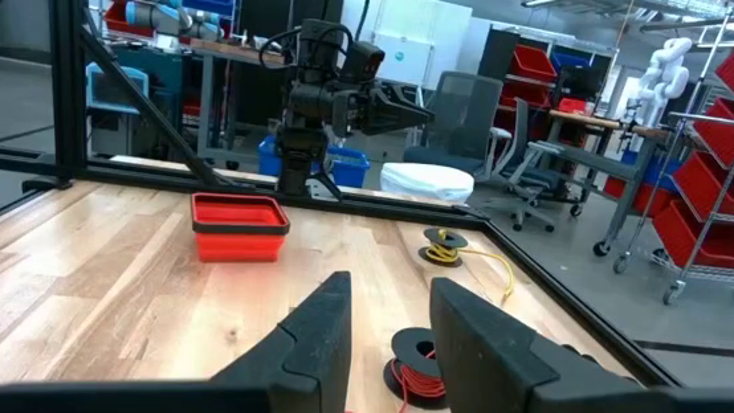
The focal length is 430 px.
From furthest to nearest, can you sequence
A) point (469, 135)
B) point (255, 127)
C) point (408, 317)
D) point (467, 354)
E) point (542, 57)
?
1. point (542, 57)
2. point (255, 127)
3. point (469, 135)
4. point (408, 317)
5. point (467, 354)

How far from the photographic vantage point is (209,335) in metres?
0.376

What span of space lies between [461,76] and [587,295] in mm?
1770

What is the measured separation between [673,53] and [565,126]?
1120 millimetres

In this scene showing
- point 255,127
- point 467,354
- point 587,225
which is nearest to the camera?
point 467,354

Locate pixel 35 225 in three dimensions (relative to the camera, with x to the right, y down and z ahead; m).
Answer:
(-0.403, 0.023, 0.504)

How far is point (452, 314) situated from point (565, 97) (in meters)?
4.779

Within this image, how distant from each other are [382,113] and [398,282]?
219 millimetres

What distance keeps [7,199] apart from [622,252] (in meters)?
3.586

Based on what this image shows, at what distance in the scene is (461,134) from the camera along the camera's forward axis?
3.219 metres

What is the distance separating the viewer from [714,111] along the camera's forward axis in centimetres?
263.1

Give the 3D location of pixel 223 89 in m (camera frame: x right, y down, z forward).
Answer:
(-0.973, -0.791, 2.891)

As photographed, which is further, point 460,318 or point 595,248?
point 595,248

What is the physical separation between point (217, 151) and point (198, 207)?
2.291 meters

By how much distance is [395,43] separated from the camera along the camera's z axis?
459.9 centimetres

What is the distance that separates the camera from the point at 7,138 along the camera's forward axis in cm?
297.0

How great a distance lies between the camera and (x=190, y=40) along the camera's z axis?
2461 mm

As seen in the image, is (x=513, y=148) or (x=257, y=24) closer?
(x=257, y=24)

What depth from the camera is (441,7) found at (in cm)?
460.6

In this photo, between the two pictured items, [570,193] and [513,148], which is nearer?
[513,148]

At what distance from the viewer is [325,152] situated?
0.741 metres

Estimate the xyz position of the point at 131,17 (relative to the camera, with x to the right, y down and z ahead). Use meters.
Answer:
(-1.268, -1.016, 2.287)

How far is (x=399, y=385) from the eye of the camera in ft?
1.183
